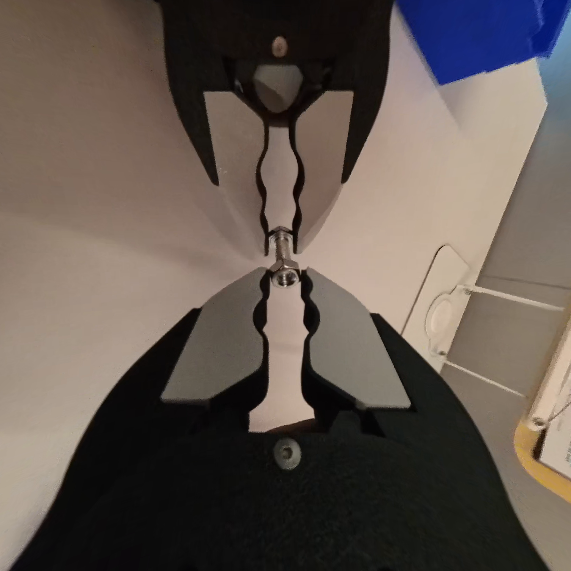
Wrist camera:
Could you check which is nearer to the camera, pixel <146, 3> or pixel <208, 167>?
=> pixel <208, 167>
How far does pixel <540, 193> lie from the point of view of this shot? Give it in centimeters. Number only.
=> 46.2
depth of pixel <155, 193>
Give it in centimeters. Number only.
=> 18.0
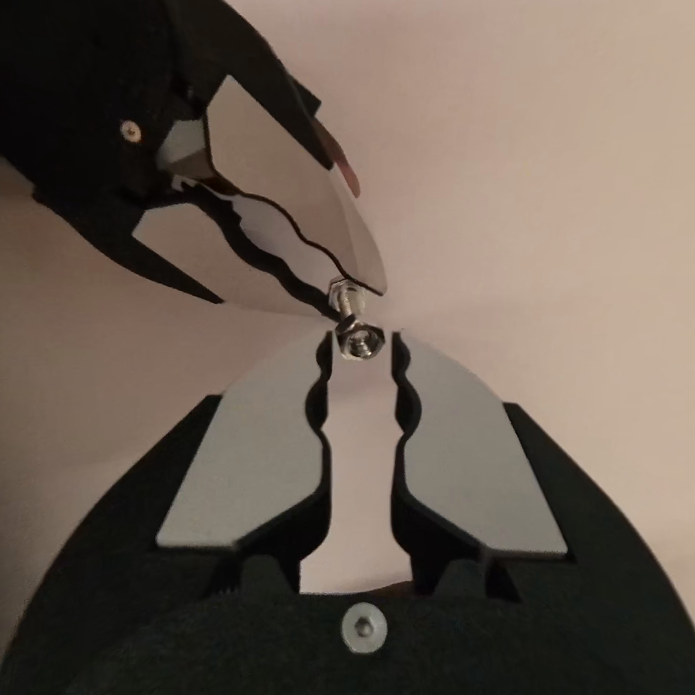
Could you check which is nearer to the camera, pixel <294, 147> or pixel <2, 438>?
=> pixel <294, 147>
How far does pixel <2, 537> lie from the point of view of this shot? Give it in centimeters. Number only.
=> 23.9
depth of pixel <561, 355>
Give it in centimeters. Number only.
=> 27.0
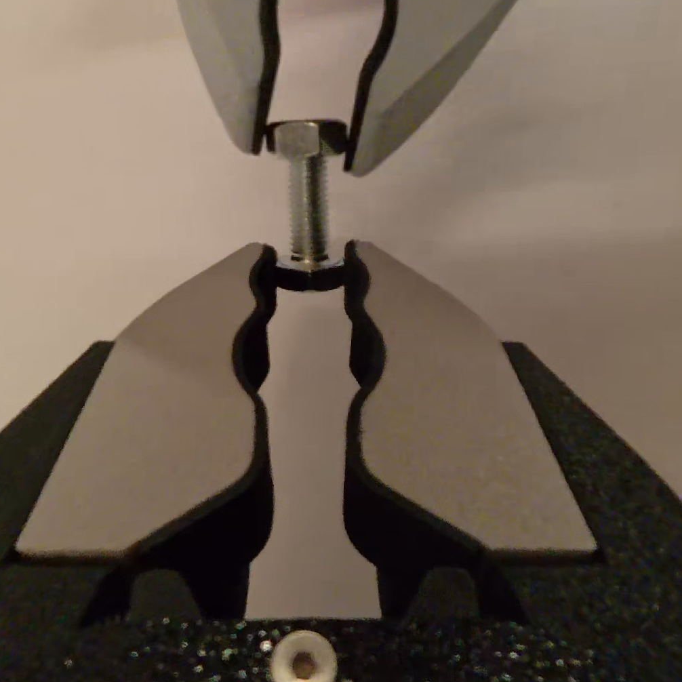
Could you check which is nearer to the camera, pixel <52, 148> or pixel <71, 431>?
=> pixel <71, 431>
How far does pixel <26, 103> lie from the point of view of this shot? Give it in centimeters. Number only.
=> 35.0
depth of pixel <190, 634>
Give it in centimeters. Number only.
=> 5.4
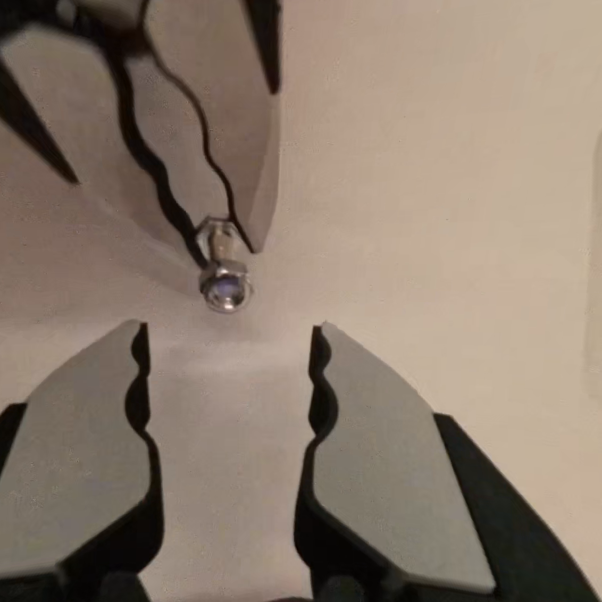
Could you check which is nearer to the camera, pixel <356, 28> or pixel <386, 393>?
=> pixel <386, 393>
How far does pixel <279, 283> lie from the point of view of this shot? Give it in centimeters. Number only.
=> 23.7
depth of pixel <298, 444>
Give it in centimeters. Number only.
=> 23.2
